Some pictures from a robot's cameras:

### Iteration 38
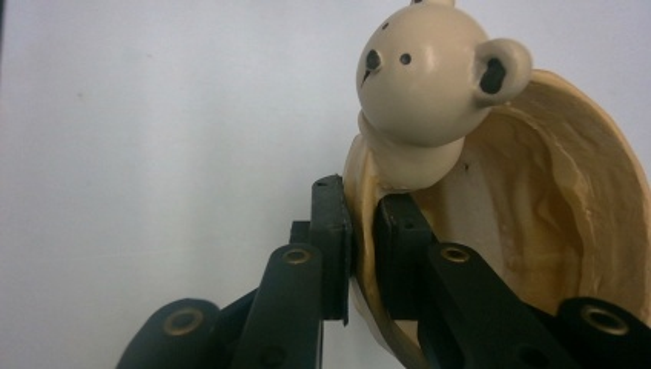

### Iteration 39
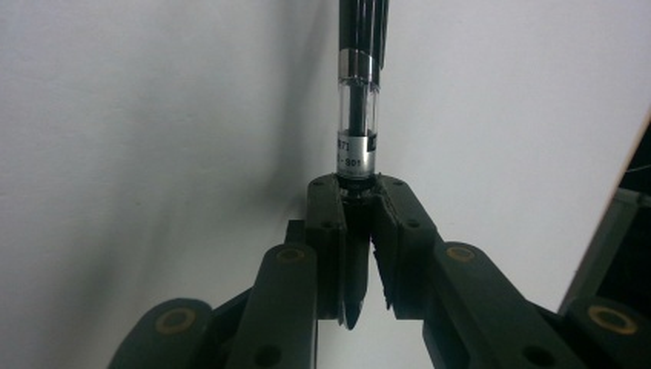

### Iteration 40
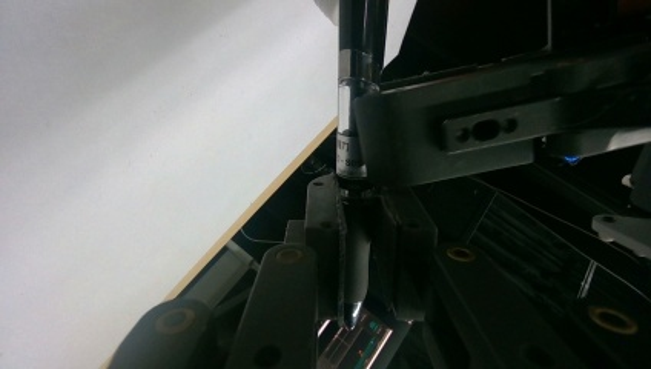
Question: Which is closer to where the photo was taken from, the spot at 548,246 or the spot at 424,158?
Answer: spot at 424,158

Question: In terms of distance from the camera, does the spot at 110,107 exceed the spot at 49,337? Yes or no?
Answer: no

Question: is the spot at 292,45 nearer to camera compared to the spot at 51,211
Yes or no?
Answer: no

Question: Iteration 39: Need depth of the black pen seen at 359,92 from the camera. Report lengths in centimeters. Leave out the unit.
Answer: 8.0

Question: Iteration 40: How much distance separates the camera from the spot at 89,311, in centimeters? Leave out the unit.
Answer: 30.2

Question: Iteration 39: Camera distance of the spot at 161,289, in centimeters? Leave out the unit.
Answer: 10.3

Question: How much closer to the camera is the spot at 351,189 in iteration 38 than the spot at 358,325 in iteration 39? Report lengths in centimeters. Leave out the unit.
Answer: 6.6

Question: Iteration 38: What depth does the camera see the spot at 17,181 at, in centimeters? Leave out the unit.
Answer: 16.6

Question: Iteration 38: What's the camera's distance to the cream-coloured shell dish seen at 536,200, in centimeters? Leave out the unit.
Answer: 12.5

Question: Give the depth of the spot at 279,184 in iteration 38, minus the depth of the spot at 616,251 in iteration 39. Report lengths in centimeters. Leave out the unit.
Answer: -104.6

